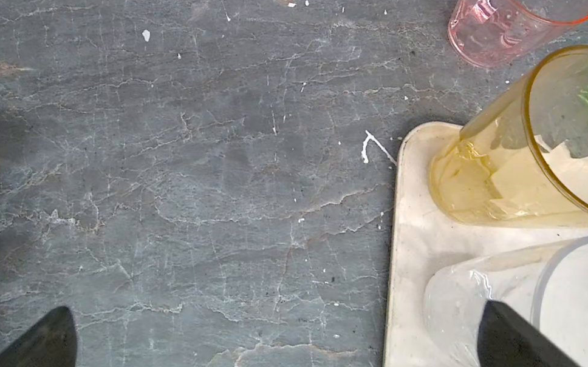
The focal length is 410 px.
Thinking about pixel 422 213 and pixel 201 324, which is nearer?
pixel 201 324

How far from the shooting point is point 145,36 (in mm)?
326

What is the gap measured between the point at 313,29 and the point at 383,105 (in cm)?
8.7

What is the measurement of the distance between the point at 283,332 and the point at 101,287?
0.129 m

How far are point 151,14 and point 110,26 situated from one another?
0.035m

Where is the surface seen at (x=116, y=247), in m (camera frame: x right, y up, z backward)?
(-0.126, -0.040, -0.298)

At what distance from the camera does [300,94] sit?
33.3cm

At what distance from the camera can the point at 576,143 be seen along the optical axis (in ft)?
0.819

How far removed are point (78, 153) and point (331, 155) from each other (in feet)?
0.641

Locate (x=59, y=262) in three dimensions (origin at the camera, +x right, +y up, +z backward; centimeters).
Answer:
(-16.4, -4.9, -29.3)

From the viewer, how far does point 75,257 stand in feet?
0.966

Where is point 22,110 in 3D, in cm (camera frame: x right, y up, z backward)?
(-21.2, 5.5, -30.5)

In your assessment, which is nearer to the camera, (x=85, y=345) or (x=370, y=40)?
(x=85, y=345)

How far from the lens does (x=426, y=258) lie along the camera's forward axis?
0.319 meters

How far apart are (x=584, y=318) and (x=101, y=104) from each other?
321 mm

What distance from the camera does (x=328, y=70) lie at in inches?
13.36

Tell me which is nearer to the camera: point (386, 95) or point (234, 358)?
point (234, 358)

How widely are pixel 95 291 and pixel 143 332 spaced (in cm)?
4.2

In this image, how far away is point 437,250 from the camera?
32.1cm

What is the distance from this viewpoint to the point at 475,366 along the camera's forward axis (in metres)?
0.246

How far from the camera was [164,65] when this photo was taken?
1.061ft
